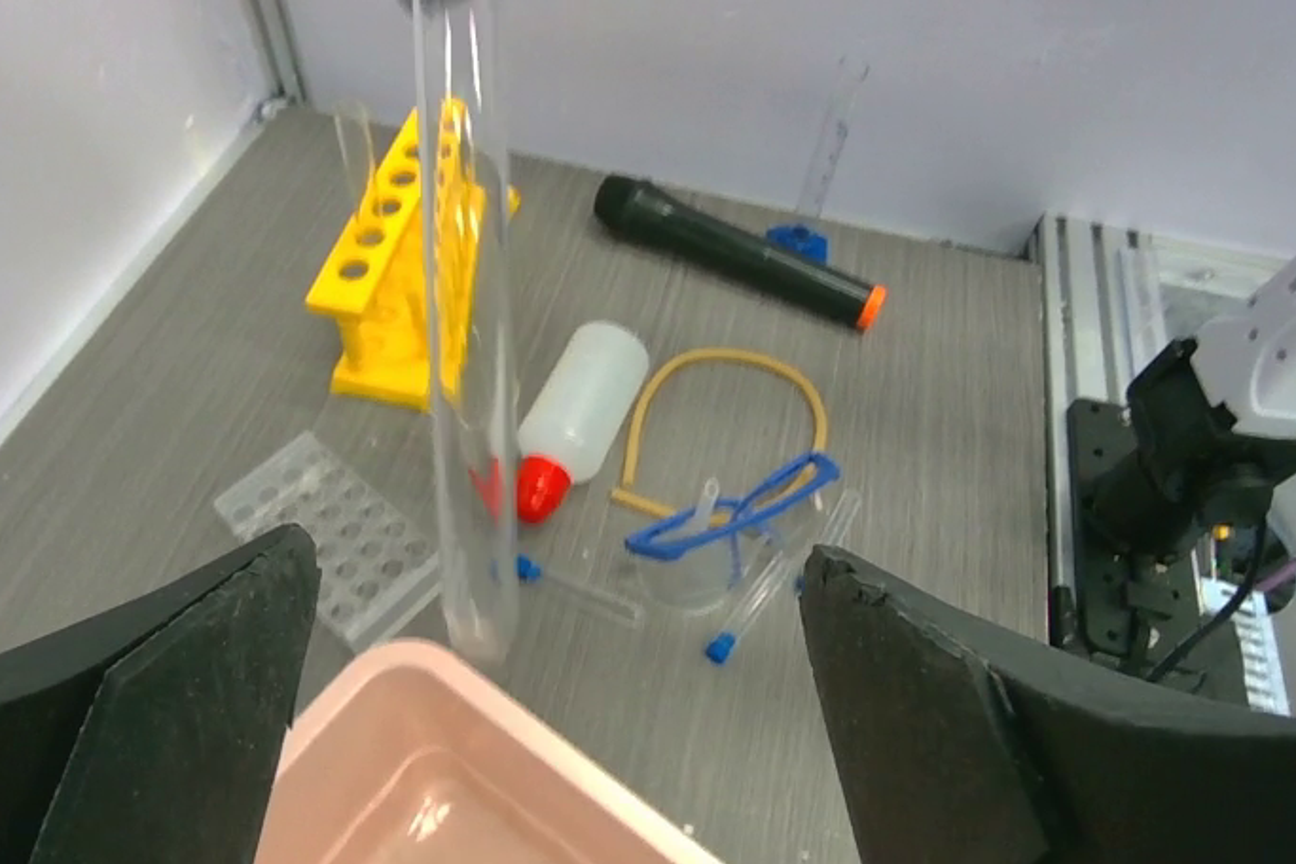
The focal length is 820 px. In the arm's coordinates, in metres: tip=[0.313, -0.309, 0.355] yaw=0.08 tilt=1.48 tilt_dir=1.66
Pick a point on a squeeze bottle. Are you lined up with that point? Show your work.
Squeeze bottle: at (571, 425)
Spot straight below the gripper: (568, 836)
Error right in the image ≈ 0.001 m
Error up in the image ≈ 0.247 m
Image right, in the arm's axes = (cos(yaw), sin(yaw)) = (cos(0.08), sin(0.08)) = (0.997, 0.080)
Image up, in the arm's axes = (-sin(yaw), cos(yaw)) = (-0.080, 0.997)
Move = error right × image right + error up × image up = 0.001 × (0.997, 0.080) + 0.247 × (-0.080, 0.997) = (-0.019, 0.246) m
Goal = tip + move = (0.313, -0.309) + (-0.019, 0.246) = (0.294, -0.063) m
Length of the move = √((-0.019)² + 0.246²) = 0.247 m
Lined up (within 0.02 m)? 0.247 ≥ 0.02, so no
